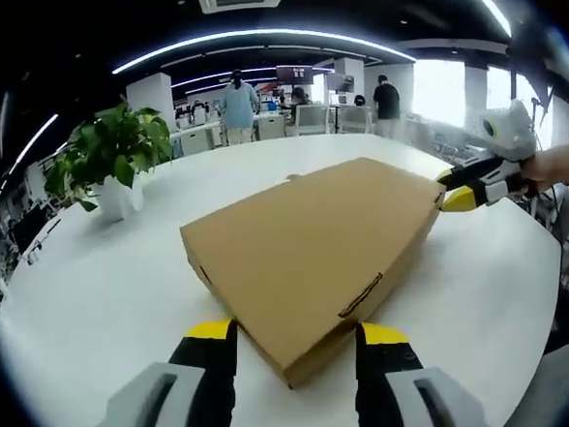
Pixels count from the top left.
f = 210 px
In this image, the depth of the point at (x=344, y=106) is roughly 282.5 centimeters.
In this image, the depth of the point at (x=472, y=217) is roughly 30.0 centimeters.
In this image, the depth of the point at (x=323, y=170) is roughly 24.1 centimeters.
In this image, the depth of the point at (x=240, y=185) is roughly 49.3 centimeters.
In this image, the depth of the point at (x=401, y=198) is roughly 18.1 centimeters.
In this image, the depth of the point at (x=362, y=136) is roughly 101.6 centimeters.
